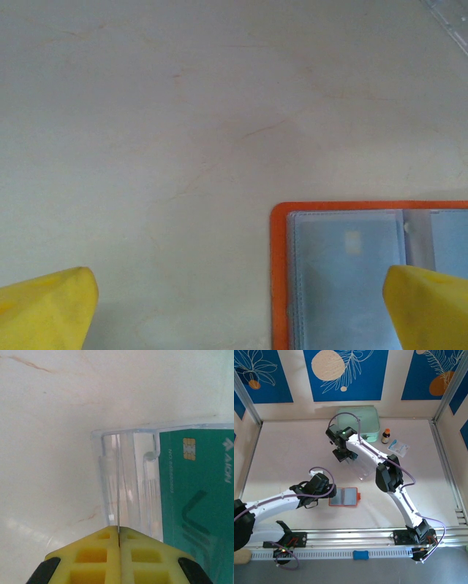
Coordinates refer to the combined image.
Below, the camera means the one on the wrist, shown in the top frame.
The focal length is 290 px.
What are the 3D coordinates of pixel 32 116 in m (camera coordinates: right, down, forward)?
(-0.090, -0.026, 0.127)

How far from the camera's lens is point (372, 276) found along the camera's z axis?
13.9cm

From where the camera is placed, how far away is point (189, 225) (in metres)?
0.134

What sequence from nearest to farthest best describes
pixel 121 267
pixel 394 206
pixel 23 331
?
1. pixel 23 331
2. pixel 121 267
3. pixel 394 206

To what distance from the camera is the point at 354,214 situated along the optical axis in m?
0.143

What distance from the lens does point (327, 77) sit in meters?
0.157

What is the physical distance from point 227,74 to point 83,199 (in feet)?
0.297

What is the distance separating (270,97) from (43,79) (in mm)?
107

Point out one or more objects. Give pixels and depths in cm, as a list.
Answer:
- grey pocket (345,277): 13.7 cm

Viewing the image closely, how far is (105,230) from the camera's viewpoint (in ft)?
0.417

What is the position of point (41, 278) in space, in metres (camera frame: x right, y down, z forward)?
(-0.057, 0.031, 0.084)

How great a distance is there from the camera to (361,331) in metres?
0.136

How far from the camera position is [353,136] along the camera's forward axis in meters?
0.155

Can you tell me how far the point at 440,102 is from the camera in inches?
6.64

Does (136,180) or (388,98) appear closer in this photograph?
(136,180)

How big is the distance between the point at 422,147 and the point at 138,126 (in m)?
0.156

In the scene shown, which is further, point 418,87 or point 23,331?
point 418,87

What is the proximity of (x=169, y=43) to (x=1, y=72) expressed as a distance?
0.076 metres
